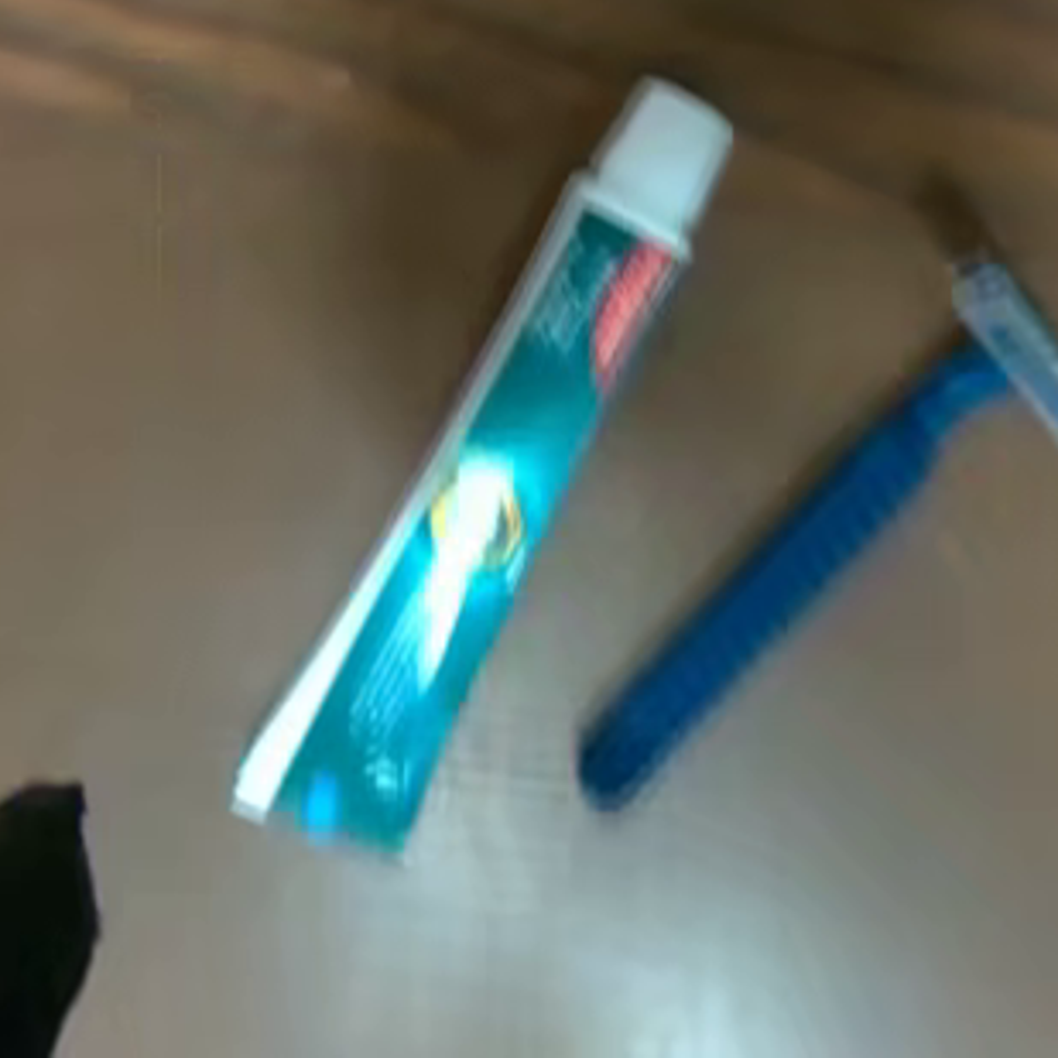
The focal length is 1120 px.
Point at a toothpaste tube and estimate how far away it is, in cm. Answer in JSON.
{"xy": [344, 751], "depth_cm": 19.8}
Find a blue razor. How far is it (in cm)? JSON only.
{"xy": [1015, 357], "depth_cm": 20.0}
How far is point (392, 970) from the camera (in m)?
0.211
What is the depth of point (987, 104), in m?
0.198
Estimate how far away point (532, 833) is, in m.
0.209
